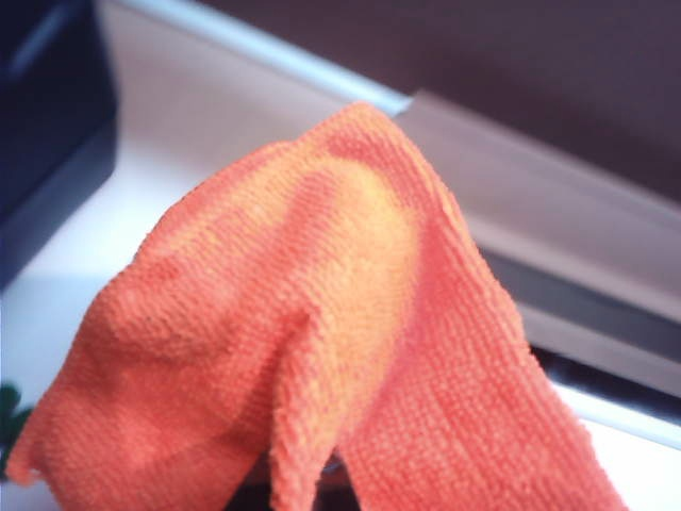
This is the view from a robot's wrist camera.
How much distance separates the camera from the orange cloth at 319,330? [inches] Approx. 4.0 inches.
Need the closer of the dark blue case at 48,118 and the spot at 538,209 to the camera. The dark blue case at 48,118.
Depth check: is the spot at 560,262 in front of the spot at 328,197 from the camera's point of view? Reply YES or NO. NO.
Estimate depth: the spot at 385,273. [inches] Approx. 4.4 inches.
